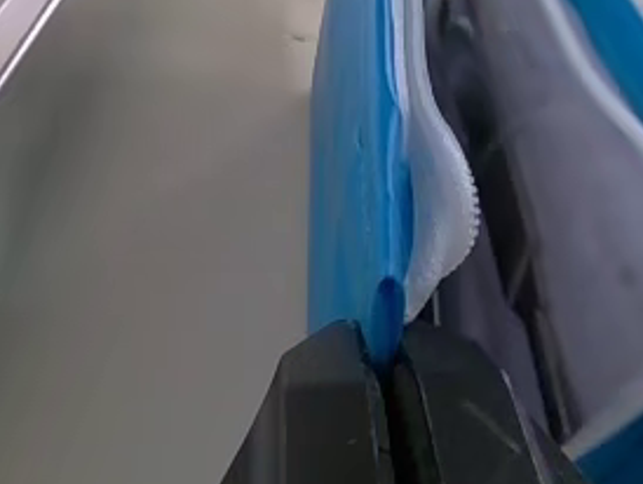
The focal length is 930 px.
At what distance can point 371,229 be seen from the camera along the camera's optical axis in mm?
96

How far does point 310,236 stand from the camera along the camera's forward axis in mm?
200

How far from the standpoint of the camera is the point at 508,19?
15.8cm

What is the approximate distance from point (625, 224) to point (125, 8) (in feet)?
0.646

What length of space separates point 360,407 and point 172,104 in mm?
176

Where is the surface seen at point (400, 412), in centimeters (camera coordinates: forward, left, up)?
(7.8, -0.7, -1.4)

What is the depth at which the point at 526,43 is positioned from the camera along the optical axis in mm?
149

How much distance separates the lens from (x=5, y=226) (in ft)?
0.632

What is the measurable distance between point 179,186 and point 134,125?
26 mm

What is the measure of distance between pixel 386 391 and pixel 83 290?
0.366ft

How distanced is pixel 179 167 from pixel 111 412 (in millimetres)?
74

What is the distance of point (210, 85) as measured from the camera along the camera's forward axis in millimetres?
247

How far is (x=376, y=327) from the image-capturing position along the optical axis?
86 millimetres

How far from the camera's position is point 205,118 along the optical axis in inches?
9.24

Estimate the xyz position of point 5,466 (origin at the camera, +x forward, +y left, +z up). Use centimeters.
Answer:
(14.9, 5.2, -3.7)

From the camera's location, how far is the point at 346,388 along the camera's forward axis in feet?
0.249

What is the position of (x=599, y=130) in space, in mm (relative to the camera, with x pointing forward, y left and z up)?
(123, -37, 15)
